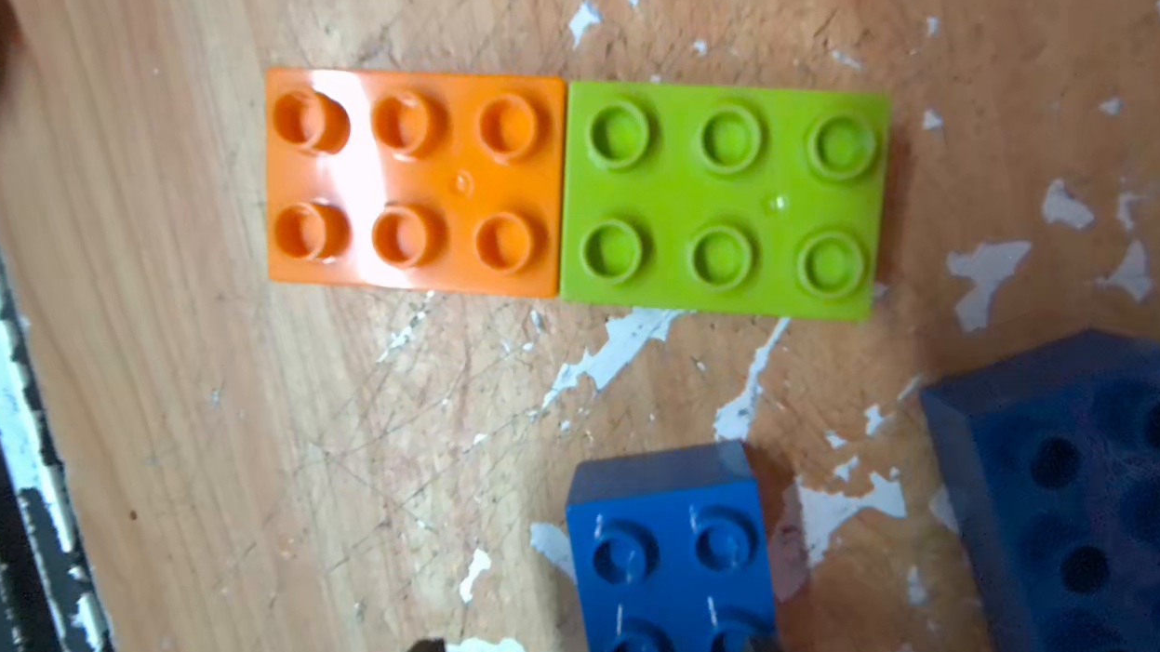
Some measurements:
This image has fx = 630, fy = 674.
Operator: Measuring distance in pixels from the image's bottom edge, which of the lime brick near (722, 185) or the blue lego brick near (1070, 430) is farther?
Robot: the lime brick
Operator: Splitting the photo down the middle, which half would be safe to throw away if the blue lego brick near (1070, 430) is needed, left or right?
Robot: left
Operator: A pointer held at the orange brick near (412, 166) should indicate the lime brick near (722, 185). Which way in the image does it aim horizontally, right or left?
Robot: right
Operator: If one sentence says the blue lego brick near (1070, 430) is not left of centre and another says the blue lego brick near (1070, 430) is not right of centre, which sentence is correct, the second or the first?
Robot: the first
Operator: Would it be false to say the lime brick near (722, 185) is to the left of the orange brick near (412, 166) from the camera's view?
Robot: yes
